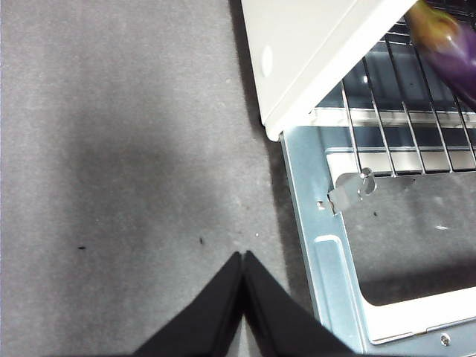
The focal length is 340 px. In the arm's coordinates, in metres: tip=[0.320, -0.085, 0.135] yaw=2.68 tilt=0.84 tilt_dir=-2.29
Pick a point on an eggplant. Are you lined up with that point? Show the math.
Eggplant: pixel (443, 40)
Where the gripper would land if lowered straight down: (198, 295)
Offset right in the picture ≈ 0.152 m
Offset up in the picture ≈ 0.167 m
Picture right, in the arm's axes = (cos(yaw), sin(yaw)) = (cos(2.68), sin(2.68)) = (-0.895, 0.445)
Picture up, in the arm's axes = (-sin(yaw), cos(yaw)) = (-0.445, -0.895)
Move = offset right * picture right + offset up * picture up = 0.152 * (-0.895, 0.445) + 0.167 * (-0.445, -0.895) = (-0.210, -0.082) m
Target = tip + move = (0.320, -0.085) + (-0.210, -0.082) = (0.110, -0.167) m
Length of the move = sqrt((-0.210)^2 + (-0.082)^2) = 0.225 m
Lined up (within 0.02 m)? 0.225 >= 0.02, so no
